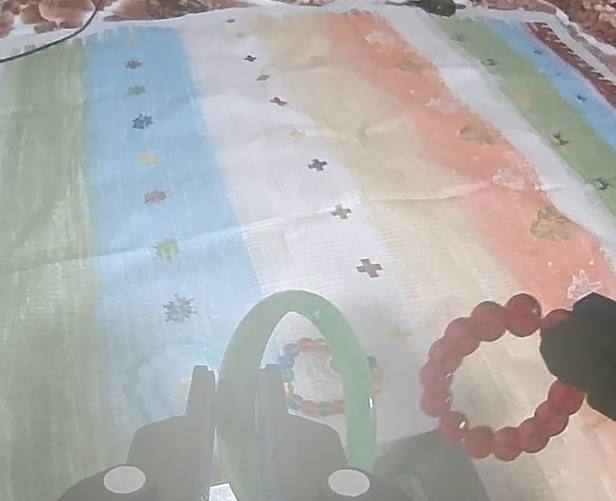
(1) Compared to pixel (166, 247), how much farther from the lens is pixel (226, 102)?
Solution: 0.133 meters
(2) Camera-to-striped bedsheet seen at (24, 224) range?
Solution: 0.377 meters
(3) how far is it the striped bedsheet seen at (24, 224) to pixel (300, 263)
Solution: 0.227 meters
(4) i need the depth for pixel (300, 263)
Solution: 0.381 meters
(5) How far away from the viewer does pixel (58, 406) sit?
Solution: 0.282 meters
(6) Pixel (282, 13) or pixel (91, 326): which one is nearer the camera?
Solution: pixel (91, 326)
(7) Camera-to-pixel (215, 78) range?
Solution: 0.544 meters
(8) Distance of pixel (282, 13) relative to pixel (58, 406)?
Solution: 0.602 meters
